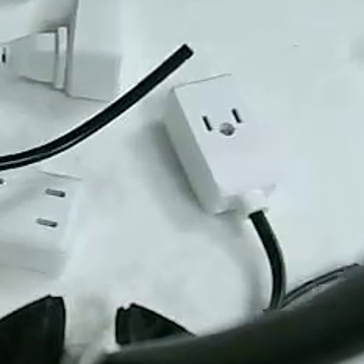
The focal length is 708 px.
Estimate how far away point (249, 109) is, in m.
0.265
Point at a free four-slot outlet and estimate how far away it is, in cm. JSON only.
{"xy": [2, 219], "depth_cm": 23.3}
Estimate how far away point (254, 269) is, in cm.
25.6
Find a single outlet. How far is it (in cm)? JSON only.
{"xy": [222, 138], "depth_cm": 25.8}
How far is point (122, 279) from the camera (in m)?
0.249
